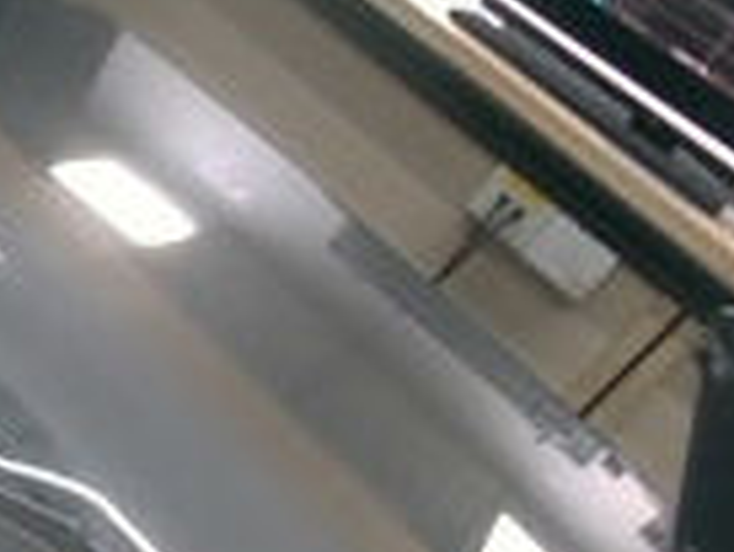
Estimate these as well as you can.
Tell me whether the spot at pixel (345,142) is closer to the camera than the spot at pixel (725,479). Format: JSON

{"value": false}

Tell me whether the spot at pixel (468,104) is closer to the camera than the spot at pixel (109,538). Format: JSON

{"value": false}

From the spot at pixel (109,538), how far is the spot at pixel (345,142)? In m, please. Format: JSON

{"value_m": 1.39}

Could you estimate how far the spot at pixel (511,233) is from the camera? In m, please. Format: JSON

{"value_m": 1.43}

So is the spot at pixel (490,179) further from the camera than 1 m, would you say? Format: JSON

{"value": true}

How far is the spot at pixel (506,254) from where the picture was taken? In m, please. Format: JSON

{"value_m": 1.45}

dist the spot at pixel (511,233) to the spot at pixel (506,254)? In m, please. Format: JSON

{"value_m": 0.03}

